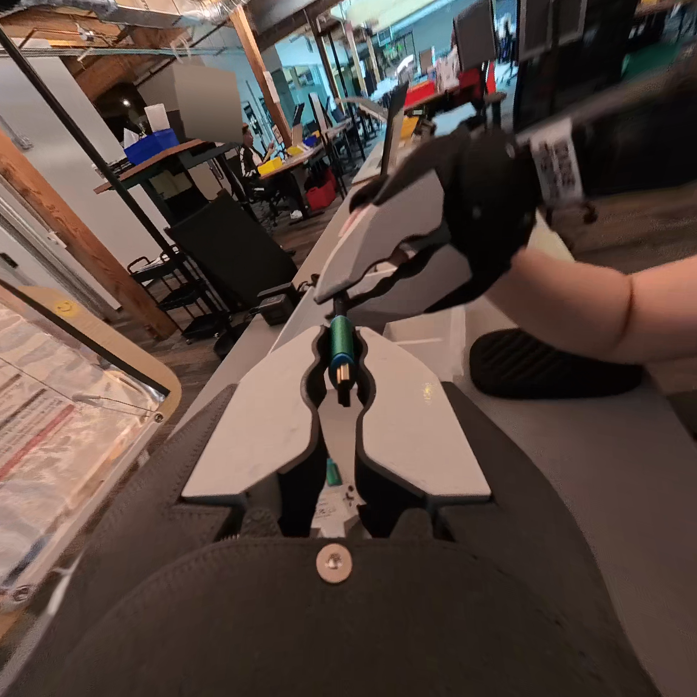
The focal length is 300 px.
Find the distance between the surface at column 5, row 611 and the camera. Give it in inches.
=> About 10.3 in.
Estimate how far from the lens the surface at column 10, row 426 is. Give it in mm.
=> About 310 mm.
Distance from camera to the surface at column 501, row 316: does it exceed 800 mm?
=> No.
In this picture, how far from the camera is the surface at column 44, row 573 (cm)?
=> About 28.0 cm.
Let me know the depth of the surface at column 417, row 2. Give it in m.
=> About 4.867 m.
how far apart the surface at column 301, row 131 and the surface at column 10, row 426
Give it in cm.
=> About 493.7 cm.
